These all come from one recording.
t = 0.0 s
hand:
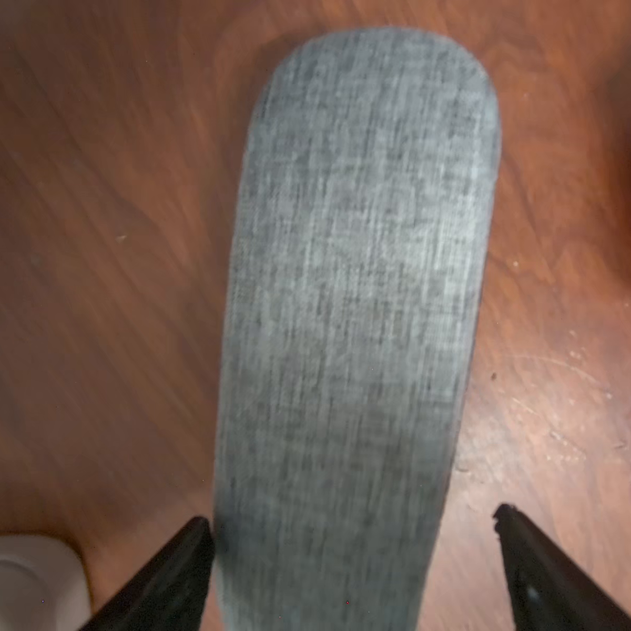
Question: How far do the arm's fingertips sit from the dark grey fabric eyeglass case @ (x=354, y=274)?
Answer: 0.063 metres.

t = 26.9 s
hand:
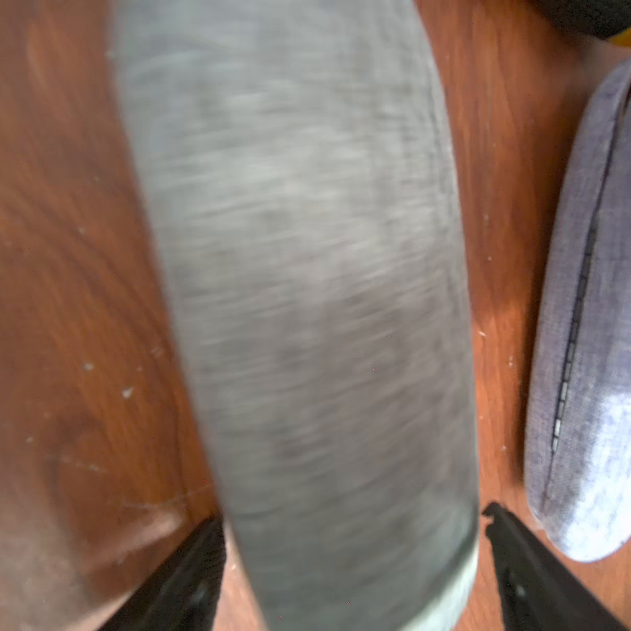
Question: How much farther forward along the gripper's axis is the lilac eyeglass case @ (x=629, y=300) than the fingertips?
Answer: 0.028 metres.

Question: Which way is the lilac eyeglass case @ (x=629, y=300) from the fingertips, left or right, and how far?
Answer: Right 0.074 metres.

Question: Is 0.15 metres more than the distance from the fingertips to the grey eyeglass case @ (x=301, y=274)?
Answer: Yes.

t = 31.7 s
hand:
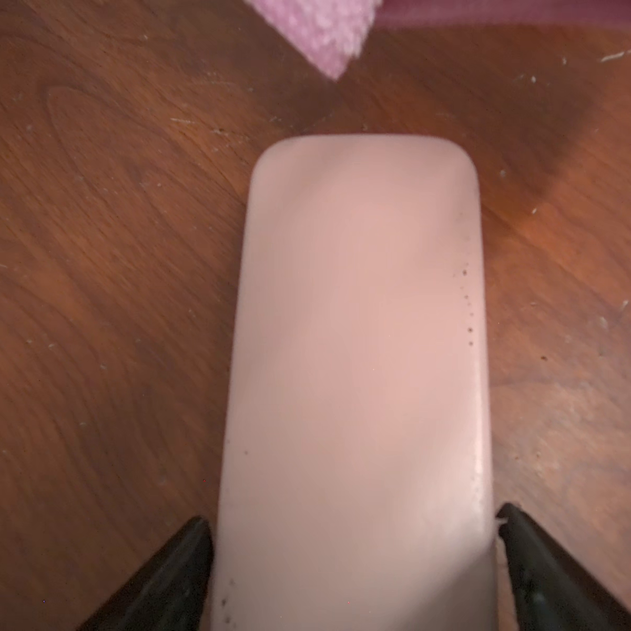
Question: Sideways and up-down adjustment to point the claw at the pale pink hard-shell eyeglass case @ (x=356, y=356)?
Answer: Left 0.002 metres, up 0.039 metres.

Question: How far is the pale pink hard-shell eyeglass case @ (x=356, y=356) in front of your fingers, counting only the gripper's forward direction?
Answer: 0.014 metres.

